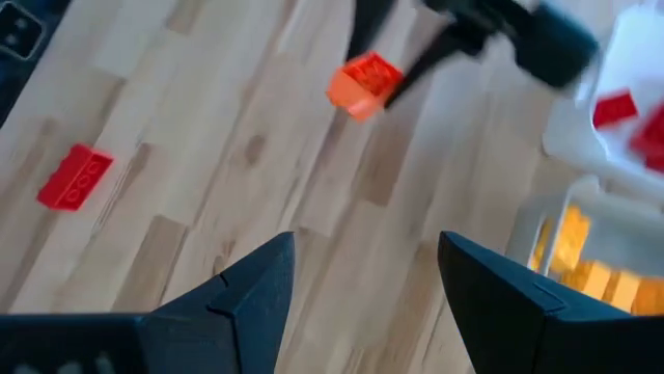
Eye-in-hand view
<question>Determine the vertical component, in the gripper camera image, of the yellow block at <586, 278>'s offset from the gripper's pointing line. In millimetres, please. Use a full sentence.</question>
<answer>Looking through the wrist camera, the vertical separation between the gripper's forward line and the yellow block at <586, 278> is 141 millimeters down.</answer>
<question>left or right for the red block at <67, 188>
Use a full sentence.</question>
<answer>The lateral correction needed for the red block at <67, 188> is to the left.</answer>
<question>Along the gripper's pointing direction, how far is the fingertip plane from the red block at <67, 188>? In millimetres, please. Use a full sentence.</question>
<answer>For the fingertips to be even with the red block at <67, 188>, the arm must advance 194 millimeters.</answer>
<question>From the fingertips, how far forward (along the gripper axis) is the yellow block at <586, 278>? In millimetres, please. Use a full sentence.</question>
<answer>Counting only the direction the gripper points, the yellow block at <586, 278> is ahead of the jaw tips by 177 millimeters.</answer>
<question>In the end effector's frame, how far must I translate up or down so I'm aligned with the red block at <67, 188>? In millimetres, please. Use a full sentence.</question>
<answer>The up/down move of the end effector in its own frame that lines it up with the red block at <67, 188> is 53 millimeters down.</answer>
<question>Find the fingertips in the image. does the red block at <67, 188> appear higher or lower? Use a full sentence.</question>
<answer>In the image, the red block at <67, 188> appears higher than the fingertips.</answer>
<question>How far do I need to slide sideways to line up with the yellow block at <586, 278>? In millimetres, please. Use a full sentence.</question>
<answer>Taken left-right from the claw, the yellow block at <586, 278> is located 231 millimeters right.</answer>
